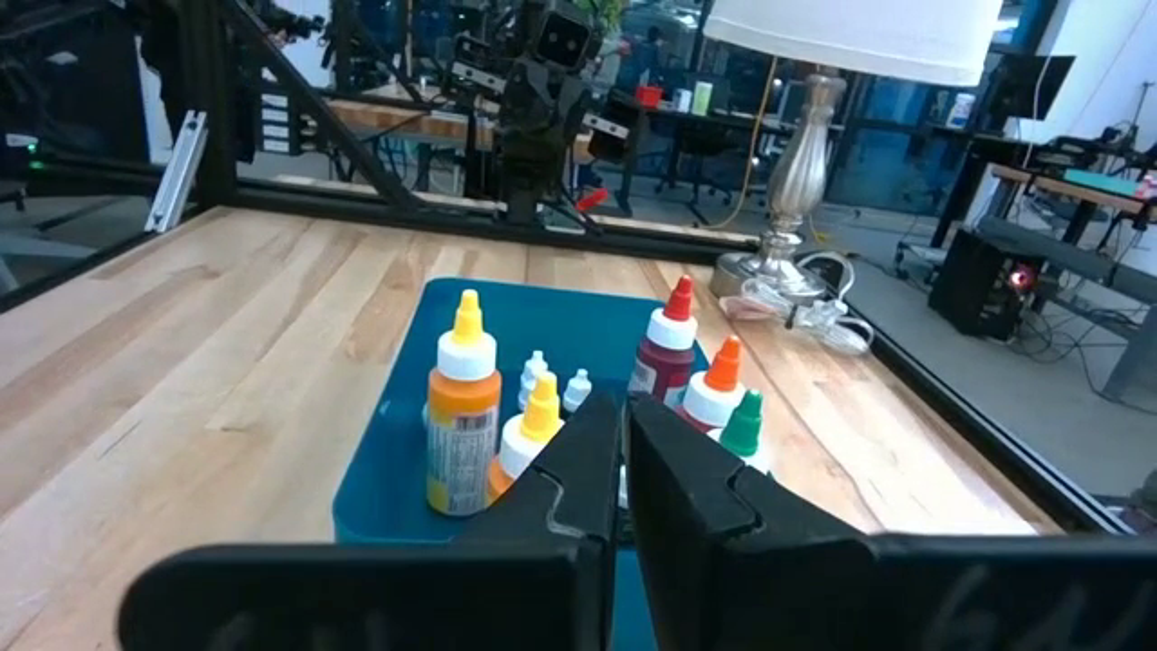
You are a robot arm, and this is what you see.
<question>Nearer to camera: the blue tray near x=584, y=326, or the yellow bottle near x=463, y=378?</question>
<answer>the yellow bottle</answer>
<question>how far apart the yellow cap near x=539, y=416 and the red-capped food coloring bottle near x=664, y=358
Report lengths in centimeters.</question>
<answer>11.2 cm</answer>
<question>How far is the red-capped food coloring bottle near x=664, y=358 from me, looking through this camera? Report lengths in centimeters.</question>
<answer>31.1 cm</answer>
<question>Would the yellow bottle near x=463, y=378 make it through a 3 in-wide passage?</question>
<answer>yep</answer>
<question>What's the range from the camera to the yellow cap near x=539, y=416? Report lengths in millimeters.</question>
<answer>219 mm</answer>
